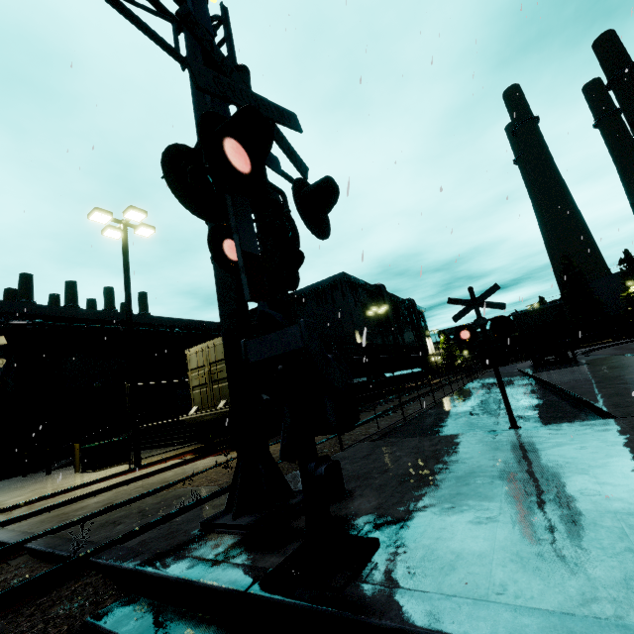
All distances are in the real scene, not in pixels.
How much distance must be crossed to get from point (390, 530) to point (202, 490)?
4.31 m

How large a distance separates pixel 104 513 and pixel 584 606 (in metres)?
6.81

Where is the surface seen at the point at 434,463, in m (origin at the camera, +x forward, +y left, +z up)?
(4.78, -1.77, -2.20)

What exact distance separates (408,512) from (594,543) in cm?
151

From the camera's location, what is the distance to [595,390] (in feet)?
27.3

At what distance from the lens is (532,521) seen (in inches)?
103

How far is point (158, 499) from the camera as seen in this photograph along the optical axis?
19.4 ft

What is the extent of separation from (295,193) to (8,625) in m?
4.87

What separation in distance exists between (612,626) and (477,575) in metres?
0.72

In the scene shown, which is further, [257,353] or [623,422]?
[623,422]

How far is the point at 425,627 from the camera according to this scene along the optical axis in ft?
5.64

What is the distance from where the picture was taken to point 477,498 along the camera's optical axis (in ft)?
10.7

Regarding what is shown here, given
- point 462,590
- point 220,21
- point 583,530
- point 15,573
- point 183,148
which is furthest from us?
point 220,21

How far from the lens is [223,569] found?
2791 millimetres

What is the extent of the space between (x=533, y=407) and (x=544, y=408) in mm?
411

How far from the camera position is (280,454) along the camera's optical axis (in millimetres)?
3033

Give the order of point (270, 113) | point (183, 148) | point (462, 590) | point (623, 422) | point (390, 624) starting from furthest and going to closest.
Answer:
point (623, 422) > point (270, 113) > point (183, 148) > point (462, 590) > point (390, 624)

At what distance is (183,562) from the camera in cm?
308

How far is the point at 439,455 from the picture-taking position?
5.16 metres

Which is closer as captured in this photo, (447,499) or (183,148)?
(183,148)

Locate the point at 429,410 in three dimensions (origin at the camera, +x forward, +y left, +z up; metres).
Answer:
(12.28, -4.36, -3.63)

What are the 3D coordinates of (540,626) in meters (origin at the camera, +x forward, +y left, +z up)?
(1.58, -1.12, -1.55)

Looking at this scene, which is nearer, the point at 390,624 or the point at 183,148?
the point at 390,624
